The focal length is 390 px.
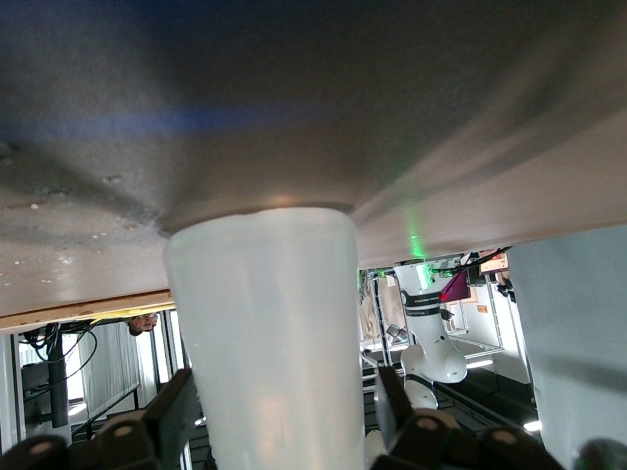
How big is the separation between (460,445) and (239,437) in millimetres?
64

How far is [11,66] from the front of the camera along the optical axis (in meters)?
0.037

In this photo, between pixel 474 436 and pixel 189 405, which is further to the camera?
pixel 189 405

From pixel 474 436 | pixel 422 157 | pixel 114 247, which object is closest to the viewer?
pixel 422 157

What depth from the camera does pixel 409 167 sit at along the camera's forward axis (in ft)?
0.308

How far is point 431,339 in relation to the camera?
1.222m

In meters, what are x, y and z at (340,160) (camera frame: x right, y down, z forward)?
(0.006, -0.015, 0.080)

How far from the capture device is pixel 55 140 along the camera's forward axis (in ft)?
0.171

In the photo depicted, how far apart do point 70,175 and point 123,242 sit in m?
0.075

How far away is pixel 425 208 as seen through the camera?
0.527 ft

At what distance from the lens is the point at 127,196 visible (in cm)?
8.3

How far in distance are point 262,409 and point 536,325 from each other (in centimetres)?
218.7

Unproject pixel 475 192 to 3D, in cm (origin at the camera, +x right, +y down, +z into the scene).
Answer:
(6.1, -1.6, 14.4)

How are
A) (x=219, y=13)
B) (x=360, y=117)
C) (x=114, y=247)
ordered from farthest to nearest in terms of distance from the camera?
(x=114, y=247), (x=360, y=117), (x=219, y=13)

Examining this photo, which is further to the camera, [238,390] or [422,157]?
[238,390]

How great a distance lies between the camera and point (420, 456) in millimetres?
94

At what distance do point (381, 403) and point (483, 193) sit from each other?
88 mm

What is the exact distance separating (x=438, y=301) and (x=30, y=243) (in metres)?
1.275

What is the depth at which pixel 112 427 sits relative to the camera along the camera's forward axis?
108 millimetres

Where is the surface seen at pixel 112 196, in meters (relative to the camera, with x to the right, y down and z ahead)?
(-0.042, -0.008, 0.081)

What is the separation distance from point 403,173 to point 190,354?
8.9cm

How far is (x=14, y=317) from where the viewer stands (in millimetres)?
483

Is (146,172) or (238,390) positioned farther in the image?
(238,390)
